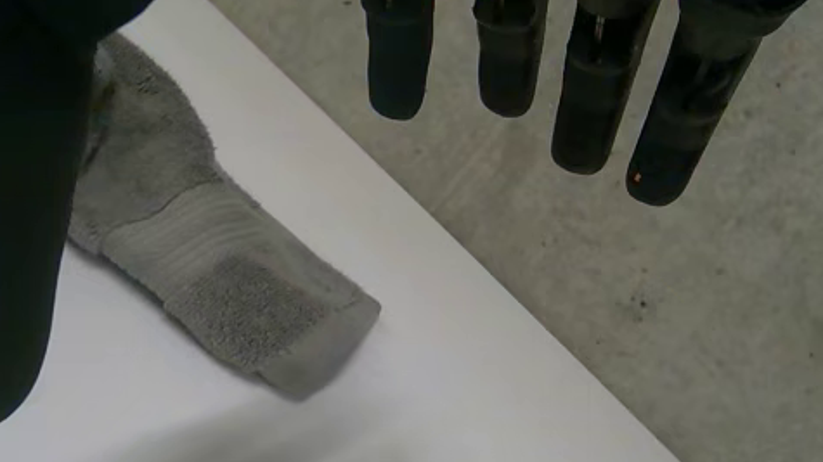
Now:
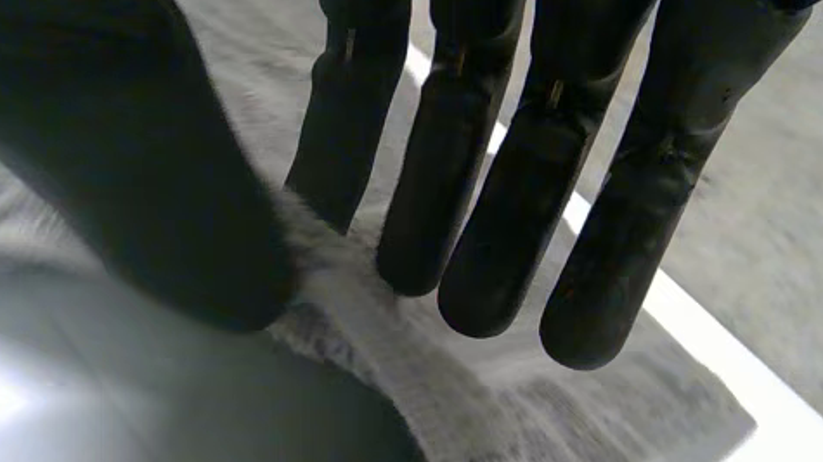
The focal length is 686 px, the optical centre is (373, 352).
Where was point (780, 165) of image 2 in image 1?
[711, 298]
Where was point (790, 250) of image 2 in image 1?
[721, 376]
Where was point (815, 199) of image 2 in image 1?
[742, 332]
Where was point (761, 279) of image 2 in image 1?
[695, 401]
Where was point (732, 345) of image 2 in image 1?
out of view
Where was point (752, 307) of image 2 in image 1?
[687, 426]
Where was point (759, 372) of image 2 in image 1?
out of view
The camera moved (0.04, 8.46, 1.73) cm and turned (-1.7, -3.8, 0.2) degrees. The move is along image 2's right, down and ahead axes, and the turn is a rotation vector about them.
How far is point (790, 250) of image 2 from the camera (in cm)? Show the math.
In image 1: (721, 376)
Lens distortion: small
Without the rotation = (721, 376) rotated by (1.7, 3.8, -0.2) degrees = (780, 355)
Disparity in y = 355 - 250 = 105 px
Pixels from centre = 355 - 352 = 3 px
Depth = (focal length · move down - pixels from centre · move ahead) / disparity = (686 · 8.46 - 3 · 1.73) / 105 = (5803.56 - 5.19) / 105 = 5798.37 / 105 = 55.2 cm
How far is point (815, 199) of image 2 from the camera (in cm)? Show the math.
In image 1: (742, 332)
Lens distortion: small
Without the rotation = (742, 332) rotated by (1.7, 3.8, -0.2) degrees = (803, 309)
Disparity in y = 309 - 199 = 110 px
Pixels from centre = 309 - 352 = -43 px
Depth = (focal length · move down - pixels from centre · move ahead) / disparity = (686 · 8.46 - (-43) · 1.73) / 110 = (5803.56 - (-74.39)) / 110 = 5877.95 / 110 = 53.4 cm
